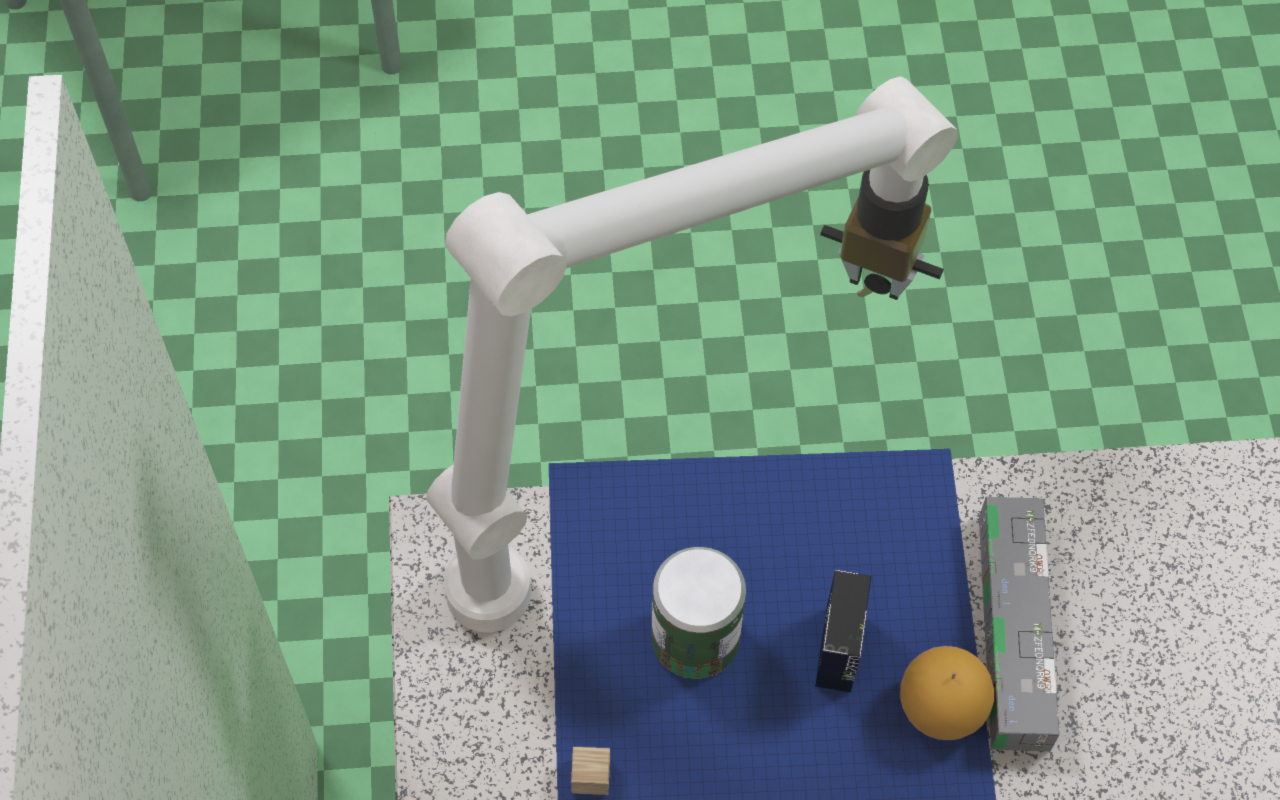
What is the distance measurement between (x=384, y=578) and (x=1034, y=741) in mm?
1011

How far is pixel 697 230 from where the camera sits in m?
2.727

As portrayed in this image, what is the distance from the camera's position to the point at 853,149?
1.541 m

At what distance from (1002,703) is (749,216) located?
116.3 cm

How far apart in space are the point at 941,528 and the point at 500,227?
2.068ft

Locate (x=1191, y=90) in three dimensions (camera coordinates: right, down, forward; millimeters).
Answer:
(749, -421, 2842)

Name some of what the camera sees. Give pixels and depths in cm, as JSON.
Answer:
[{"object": "box", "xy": [843, 631], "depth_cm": 167.7}]

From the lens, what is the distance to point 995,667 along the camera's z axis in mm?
1707

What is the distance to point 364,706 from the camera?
2.411m

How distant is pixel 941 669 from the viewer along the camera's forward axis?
167.6cm

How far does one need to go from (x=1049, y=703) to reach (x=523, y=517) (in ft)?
1.492

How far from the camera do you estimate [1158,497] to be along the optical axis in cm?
182.8

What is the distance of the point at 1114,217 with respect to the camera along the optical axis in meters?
2.742

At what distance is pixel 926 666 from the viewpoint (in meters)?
1.682

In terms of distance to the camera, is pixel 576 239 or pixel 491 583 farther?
pixel 491 583

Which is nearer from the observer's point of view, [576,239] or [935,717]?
[576,239]

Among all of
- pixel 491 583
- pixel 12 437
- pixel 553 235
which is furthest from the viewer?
pixel 491 583

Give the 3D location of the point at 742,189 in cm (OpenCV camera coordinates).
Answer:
(7.2, -14.8, 146.8)
